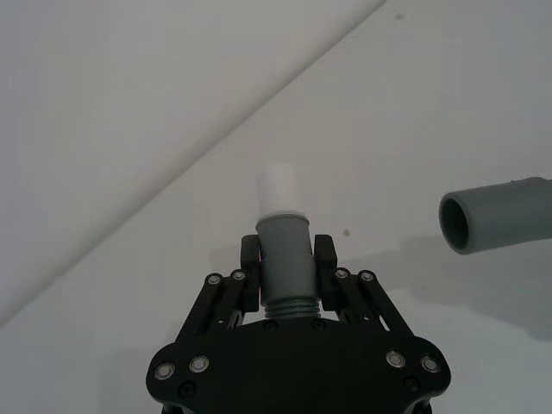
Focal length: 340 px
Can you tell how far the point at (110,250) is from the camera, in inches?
8.9
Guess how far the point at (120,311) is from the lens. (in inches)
8.0
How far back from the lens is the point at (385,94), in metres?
0.279
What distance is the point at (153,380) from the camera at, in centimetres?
8.7
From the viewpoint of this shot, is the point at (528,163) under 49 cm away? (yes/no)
yes
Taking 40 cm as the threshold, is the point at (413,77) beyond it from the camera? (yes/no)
no
